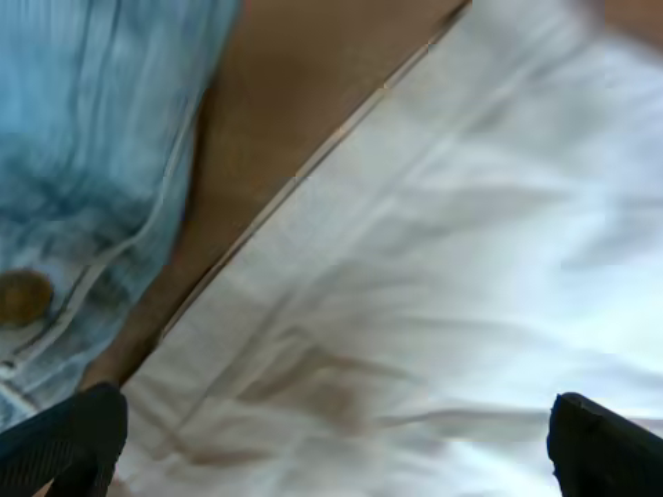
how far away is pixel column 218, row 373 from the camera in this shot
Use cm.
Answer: 19.2
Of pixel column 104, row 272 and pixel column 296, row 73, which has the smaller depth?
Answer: pixel column 104, row 272
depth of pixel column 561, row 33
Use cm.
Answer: 17.7
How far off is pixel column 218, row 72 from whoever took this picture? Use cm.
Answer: 17.9
